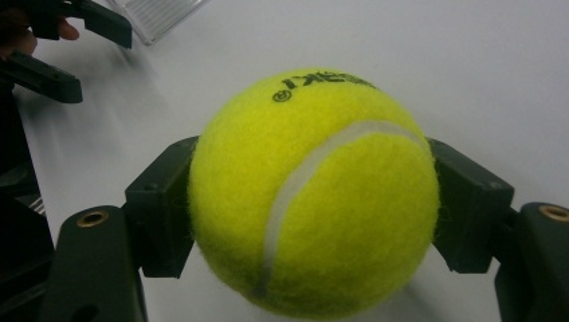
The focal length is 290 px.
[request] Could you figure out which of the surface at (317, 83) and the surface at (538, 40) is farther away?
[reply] the surface at (538, 40)
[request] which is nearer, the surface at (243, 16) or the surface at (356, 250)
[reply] the surface at (356, 250)
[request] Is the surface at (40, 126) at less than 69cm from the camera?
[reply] yep
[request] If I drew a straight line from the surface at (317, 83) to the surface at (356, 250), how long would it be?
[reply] 3.9cm
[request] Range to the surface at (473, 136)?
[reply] 15.2cm
